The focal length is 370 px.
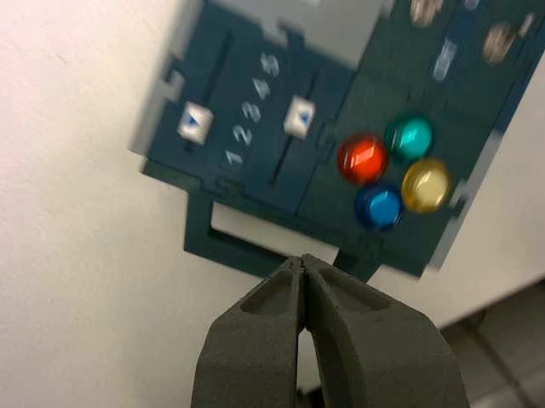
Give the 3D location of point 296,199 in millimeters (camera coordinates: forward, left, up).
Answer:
(231, -15, 3)

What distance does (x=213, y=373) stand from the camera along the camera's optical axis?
0.227 feet

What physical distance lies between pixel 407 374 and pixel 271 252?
18.0cm

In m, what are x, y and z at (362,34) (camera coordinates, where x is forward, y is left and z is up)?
(0.218, -0.053, 0.101)

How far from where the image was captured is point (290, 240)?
305mm

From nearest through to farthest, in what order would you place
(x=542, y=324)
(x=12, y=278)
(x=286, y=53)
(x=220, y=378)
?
(x=220, y=378)
(x=286, y=53)
(x=12, y=278)
(x=542, y=324)

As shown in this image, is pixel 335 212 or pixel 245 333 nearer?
pixel 245 333

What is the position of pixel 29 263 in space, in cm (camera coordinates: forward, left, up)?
(30.4, 20.0, -4.9)

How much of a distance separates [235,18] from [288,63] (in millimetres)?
38

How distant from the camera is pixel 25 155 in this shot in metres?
0.29

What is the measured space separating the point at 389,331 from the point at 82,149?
11.09 inches

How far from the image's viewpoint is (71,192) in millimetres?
295

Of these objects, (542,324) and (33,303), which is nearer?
(33,303)

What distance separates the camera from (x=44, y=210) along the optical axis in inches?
11.63

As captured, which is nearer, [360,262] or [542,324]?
[360,262]

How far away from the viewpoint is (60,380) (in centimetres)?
33.4

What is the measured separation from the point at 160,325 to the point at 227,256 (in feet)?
0.45

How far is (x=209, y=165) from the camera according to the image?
0.22m

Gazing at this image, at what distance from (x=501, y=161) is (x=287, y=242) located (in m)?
0.21

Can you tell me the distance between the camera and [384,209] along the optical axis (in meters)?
0.23

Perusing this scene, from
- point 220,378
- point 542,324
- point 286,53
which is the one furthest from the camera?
point 542,324

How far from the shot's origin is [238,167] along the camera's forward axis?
0.22 metres

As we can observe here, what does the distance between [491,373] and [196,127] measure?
47.7 centimetres
